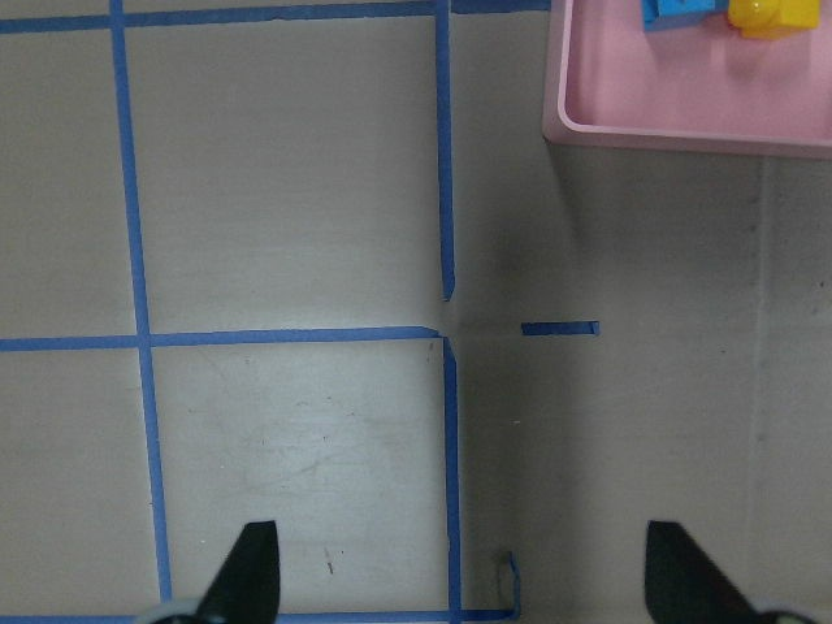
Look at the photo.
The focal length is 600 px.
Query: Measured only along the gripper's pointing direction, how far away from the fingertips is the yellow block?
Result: approximately 0.270 metres
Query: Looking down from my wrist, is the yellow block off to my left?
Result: nope
